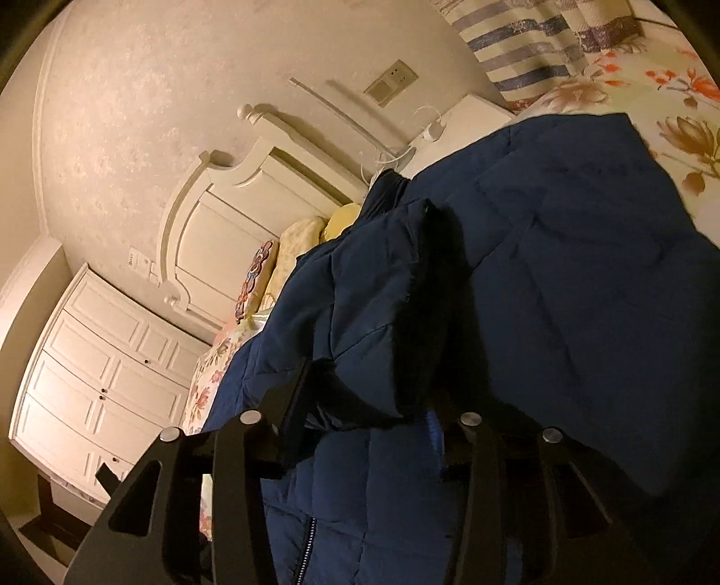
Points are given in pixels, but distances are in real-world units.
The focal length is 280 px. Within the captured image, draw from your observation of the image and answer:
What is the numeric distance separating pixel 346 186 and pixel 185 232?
34.27 inches

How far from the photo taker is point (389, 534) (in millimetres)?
89

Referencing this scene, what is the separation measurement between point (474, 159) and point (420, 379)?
0.173m

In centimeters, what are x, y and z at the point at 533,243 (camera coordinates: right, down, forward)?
(8.2, -2.6, 11.3)

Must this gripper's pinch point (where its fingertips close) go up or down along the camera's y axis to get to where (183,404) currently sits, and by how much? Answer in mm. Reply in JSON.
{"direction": "down", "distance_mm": 808}

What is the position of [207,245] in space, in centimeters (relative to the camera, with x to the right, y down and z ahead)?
(-79.5, -26.7, 125.0)

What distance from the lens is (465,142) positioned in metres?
0.562

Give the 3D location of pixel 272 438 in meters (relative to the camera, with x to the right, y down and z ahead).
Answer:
(-0.026, 0.041, 0.071)

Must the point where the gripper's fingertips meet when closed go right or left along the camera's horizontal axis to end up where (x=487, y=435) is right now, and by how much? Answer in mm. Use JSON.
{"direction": "right", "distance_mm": 34}

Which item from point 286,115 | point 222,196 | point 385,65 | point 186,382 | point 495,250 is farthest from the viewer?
point 186,382

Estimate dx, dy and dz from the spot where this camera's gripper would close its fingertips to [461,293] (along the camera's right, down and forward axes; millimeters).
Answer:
(49, -39, 6)

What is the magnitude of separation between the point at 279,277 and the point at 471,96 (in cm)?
89.1

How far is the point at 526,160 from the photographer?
135 mm

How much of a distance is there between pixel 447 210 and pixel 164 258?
1683 millimetres

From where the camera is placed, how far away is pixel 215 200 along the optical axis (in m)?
1.044

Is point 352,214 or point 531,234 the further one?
point 352,214

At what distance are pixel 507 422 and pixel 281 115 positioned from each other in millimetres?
1068

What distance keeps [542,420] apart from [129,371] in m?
2.413

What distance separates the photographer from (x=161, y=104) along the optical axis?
71.3 cm

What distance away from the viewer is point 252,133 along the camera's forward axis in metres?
0.866

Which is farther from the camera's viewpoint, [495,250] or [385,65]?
[385,65]

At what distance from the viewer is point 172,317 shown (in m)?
1.907

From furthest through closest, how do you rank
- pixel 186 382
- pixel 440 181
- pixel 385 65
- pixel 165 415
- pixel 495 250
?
pixel 186 382
pixel 165 415
pixel 385 65
pixel 440 181
pixel 495 250

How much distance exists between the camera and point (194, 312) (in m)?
1.739

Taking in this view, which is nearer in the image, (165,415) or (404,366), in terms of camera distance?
(404,366)

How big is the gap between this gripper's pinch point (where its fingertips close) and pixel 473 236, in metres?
0.094

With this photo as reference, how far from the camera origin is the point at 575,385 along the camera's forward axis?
0.231ft
